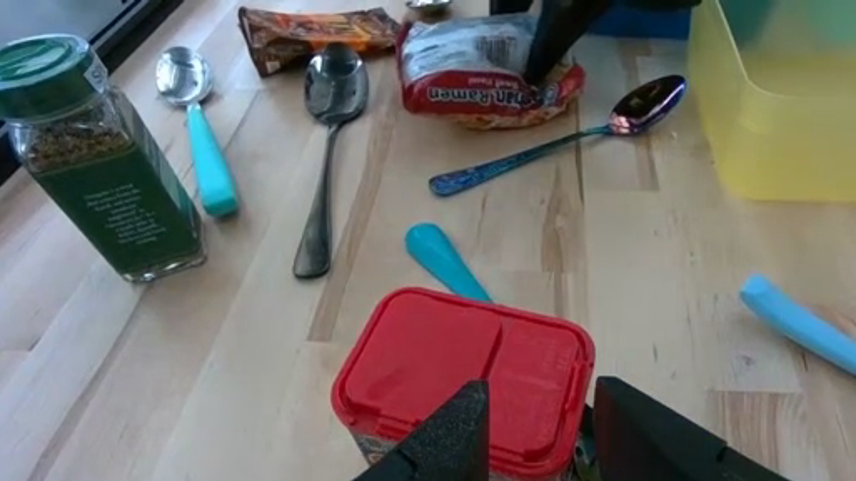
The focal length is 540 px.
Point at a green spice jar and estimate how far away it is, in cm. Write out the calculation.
Pixel: (97, 167)
Opposite edges: (45, 191), (143, 122)
Size in pixels = √((143 - 45)² + (191 - 122)²) = 120 px
Physical size ≈ 5.0 cm
Distance from the camera = focal length · physical size / size in pixels = 540 · 5.0 / 120 = 22.5 cm
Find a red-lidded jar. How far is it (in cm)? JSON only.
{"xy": [431, 354], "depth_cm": 14.7}
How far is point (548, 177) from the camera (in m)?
0.32
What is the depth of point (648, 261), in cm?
27.3
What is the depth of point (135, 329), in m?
0.26
